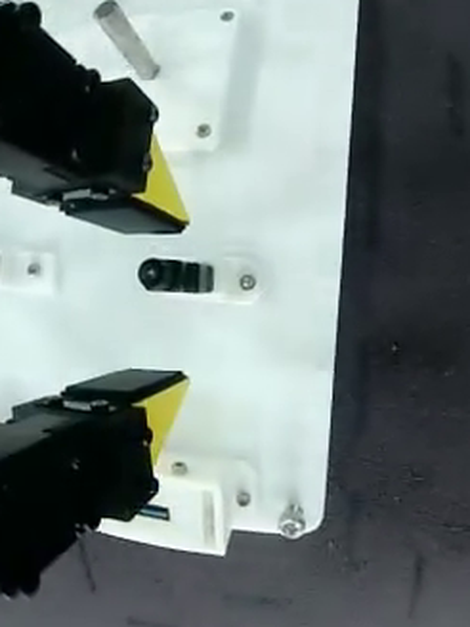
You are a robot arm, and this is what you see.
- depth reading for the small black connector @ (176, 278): 4.0 in
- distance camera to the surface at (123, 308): 5.6 in
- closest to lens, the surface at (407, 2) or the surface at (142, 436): the surface at (142, 436)
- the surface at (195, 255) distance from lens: 5.3 in
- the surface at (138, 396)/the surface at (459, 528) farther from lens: the surface at (459, 528)
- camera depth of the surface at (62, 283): 5.8 in
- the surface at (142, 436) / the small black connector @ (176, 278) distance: 1.5 in
